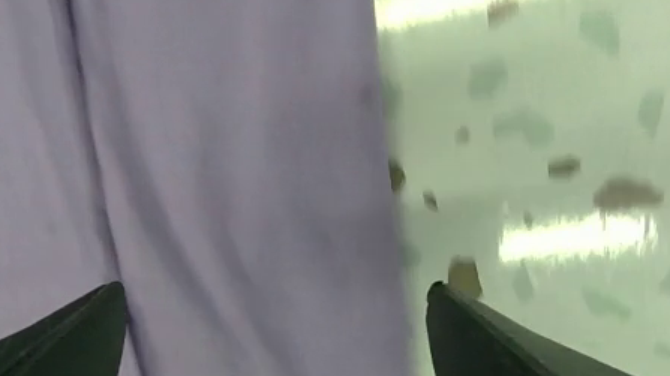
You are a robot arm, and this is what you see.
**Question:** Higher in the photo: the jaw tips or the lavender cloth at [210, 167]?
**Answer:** In the photo, the lavender cloth at [210, 167] appears higher than the jaw tips.

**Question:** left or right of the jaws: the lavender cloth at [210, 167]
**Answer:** I'd say left.

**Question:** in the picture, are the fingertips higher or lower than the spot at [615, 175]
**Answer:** In the picture, the fingertips appear lower than the spot at [615, 175].

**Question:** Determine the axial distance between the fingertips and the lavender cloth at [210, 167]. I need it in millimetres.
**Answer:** 84 millimetres in the pointing direction.

